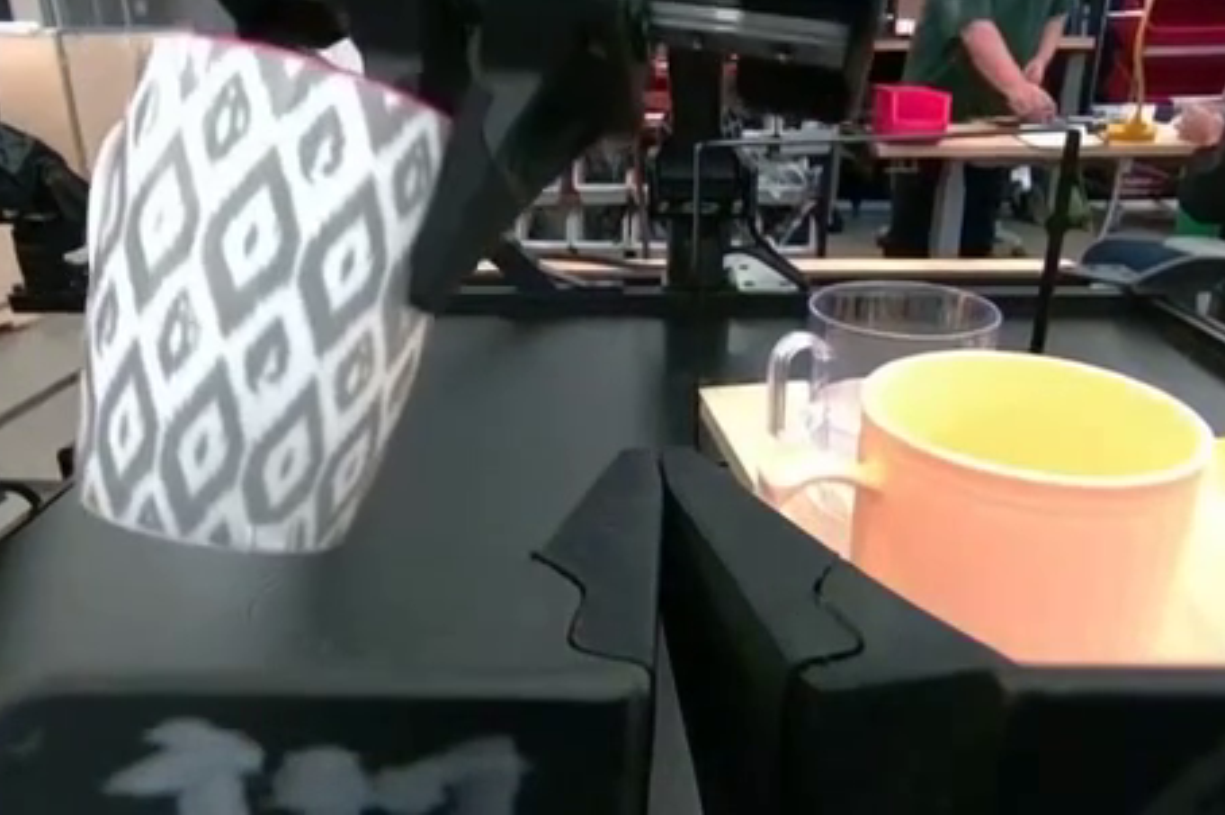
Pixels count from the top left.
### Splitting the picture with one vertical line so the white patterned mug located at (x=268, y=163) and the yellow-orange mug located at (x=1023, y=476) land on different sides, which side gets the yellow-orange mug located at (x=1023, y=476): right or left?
Right.

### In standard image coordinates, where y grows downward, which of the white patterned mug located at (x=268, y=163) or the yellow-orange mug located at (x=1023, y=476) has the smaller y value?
The white patterned mug.

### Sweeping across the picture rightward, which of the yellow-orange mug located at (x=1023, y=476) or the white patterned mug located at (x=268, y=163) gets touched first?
The white patterned mug.

